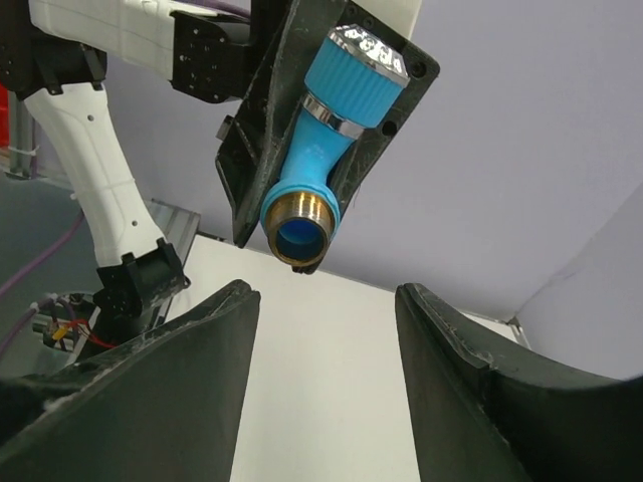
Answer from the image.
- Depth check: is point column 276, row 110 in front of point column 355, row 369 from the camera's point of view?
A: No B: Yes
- B
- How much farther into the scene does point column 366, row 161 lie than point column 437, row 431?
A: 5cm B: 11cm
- B
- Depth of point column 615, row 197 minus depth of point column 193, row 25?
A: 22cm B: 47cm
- B
